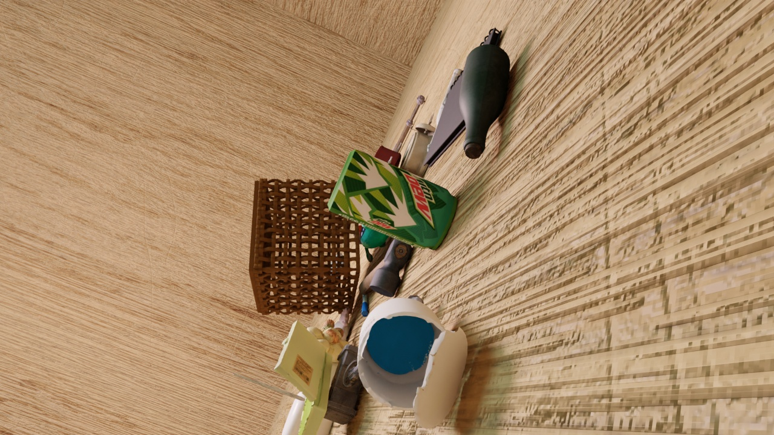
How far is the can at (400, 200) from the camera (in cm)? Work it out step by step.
Edges: (339, 178), (450, 226)
Physical size ≈ 15.0 cm
Apparent size = √((450 − 339)² + (226 − 178)²) = 121 px
Focal length ≈ 550 px
Depth = focal length × physical size ÷ apparent size = 550 × 15.0 ÷ 121 = 68.2 cm
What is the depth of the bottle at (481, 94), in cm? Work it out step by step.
Edges: (491, 44), (472, 158)
Physical size ≈ 13.2 cm
Apparent size = √((491 − 472)² + (158 − 44)²) = 116 px
Depth = focal length × physical size ÷ apparent size = 550 × 13.2 ÷ 116 = 62.6 cm
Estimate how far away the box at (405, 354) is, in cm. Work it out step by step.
Edges: (361, 327), (460, 386)
Physical size ≈ 8.9 cm
Apparent size = √((460 − 361)² + (386 − 327)²) = 115 px
Depth = focal length × physical size ÷ apparent size = 550 × 8.9 ÷ 115 = 42.6 cm
